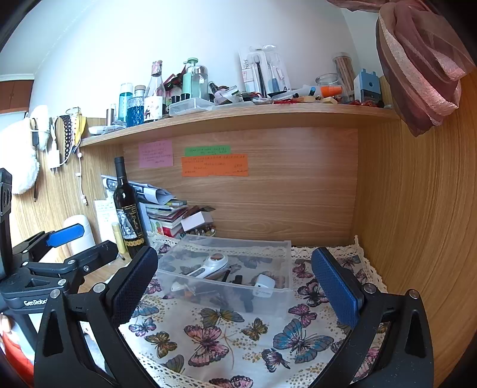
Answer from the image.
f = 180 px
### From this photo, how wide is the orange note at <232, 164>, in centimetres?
About 5.9 cm across.

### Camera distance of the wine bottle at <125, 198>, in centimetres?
The wine bottle at <125, 198> sits about 41.5 cm away.

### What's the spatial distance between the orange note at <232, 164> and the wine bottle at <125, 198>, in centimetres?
My estimate is 30.8 cm.

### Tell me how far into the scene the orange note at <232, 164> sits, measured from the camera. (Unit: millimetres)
512 mm from the camera.

